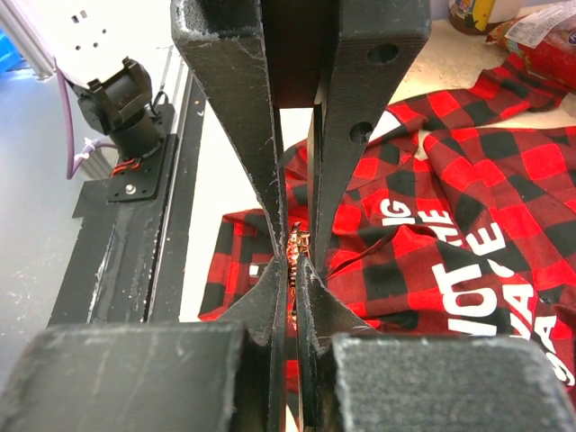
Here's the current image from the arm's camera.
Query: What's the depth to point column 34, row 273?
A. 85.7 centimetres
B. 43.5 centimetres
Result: B. 43.5 centimetres
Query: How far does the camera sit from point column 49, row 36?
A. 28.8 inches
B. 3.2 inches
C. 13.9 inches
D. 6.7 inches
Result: C. 13.9 inches
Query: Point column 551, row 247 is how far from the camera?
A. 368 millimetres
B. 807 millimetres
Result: A. 368 millimetres
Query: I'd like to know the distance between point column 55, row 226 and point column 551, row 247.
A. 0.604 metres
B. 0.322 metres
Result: A. 0.604 metres
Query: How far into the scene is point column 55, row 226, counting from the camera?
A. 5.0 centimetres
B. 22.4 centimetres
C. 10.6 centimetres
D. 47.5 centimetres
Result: D. 47.5 centimetres
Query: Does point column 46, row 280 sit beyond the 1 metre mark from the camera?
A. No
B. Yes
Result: A. No
